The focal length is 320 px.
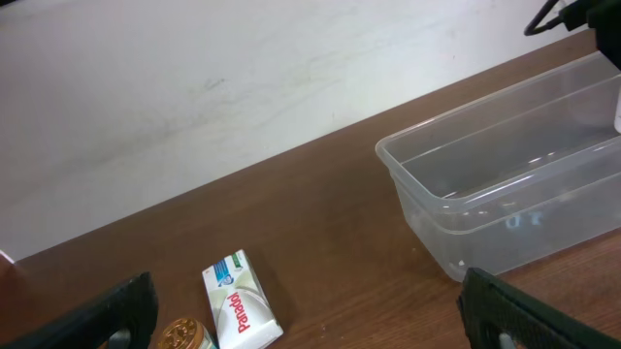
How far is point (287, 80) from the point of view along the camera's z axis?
58.5 centimetres

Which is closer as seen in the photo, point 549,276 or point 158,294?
point 549,276

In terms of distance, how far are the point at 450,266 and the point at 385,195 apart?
15.9cm

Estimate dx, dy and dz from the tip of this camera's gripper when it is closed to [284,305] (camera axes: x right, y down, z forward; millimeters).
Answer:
(-26, 96, 218)

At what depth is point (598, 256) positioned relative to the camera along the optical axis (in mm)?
249

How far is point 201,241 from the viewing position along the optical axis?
1.517 ft

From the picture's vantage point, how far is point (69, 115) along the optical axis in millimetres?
547

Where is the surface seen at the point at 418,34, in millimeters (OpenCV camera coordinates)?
(201, -266, 590)

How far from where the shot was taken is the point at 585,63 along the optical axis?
0.32 m

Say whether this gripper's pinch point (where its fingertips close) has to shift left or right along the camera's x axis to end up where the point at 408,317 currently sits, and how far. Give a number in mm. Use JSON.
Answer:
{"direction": "right", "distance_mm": 81}

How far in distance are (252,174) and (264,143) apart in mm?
68

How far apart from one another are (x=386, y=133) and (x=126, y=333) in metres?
0.52

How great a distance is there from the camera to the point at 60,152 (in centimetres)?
57.0

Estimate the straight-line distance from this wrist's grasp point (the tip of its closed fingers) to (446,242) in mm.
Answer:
176

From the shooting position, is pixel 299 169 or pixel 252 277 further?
pixel 299 169

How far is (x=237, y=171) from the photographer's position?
0.64 meters

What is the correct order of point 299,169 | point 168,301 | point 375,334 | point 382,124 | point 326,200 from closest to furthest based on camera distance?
point 375,334
point 168,301
point 326,200
point 299,169
point 382,124

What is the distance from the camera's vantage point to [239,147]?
2.047ft

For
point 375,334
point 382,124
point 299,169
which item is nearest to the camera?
point 375,334

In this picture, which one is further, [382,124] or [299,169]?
[382,124]

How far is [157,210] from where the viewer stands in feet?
2.00

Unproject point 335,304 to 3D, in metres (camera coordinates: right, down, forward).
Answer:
(0.022, 0.121, 0.294)

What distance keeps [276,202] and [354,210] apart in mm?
138

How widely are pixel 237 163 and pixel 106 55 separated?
0.935 ft

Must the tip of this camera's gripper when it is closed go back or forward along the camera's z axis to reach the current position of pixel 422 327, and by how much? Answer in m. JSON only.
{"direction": "forward", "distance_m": 0.154}

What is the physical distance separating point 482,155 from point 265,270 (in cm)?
27.6

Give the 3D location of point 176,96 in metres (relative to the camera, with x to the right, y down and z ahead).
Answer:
(-0.244, -0.142, 0.563)
